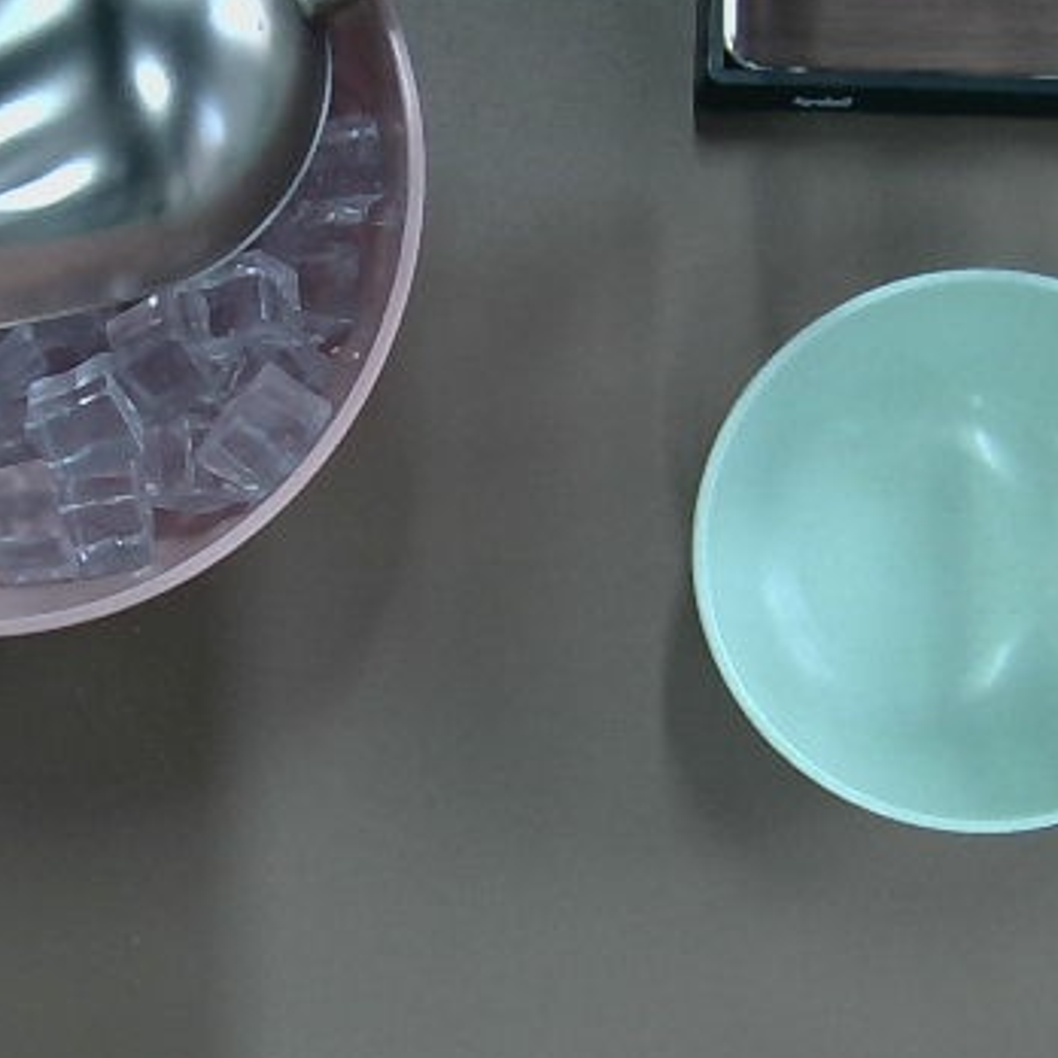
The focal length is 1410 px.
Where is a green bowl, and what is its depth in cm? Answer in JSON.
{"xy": [980, 527], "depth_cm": 38.7}
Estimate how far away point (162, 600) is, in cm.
40.2
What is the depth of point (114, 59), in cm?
29.1
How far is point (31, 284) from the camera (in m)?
0.32
